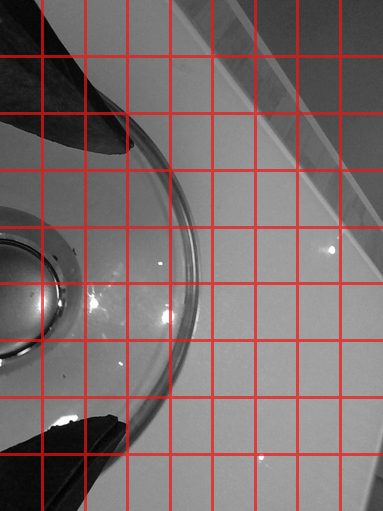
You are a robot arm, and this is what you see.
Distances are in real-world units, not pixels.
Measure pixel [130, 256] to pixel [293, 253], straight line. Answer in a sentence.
A string stretched from pixel [130, 256] to pixel [293, 253] would measure 6.9in.

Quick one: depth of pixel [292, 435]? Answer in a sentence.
The distance between the lens and pixel [292, 435] is 12.3in.

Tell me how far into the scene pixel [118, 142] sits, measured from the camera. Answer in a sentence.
The range from the camera to pixel [118, 142] is 3.7in.

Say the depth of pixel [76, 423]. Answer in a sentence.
Judging by eye, pixel [76, 423] is 3.8in from the camera.

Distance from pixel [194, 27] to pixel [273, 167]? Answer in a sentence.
The vector from pixel [273, 167] to pixel [194, 27] has a length of 5.2in.

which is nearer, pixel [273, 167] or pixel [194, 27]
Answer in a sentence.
When pixel [273, 167] and pixel [194, 27] are compared by distance to the camera, the closer is pixel [194, 27].

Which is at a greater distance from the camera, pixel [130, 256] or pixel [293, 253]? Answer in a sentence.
Seen from the camera, of pixel [130, 256] and pixel [293, 253] the further one is pixel [293, 253].

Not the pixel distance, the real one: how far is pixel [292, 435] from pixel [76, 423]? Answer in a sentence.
Pixel [292, 435] and pixel [76, 423] sit about 11.2in from each other.

